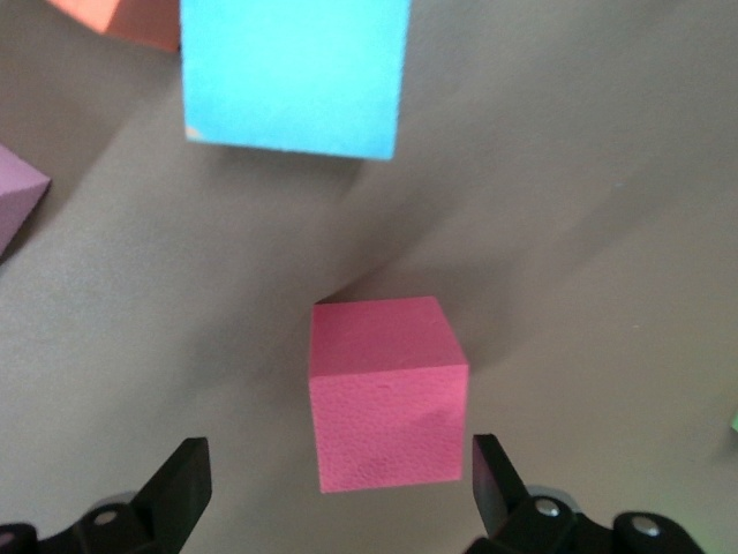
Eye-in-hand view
**Any idea how wide the dark pink block is?
(1) 12.3 centimeters (2) 6.0 centimeters**
2

**Quick one: depth of the dark pink block?
(1) 5.1 centimeters (2) 9.3 centimeters (3) 16.9 centimeters**
3

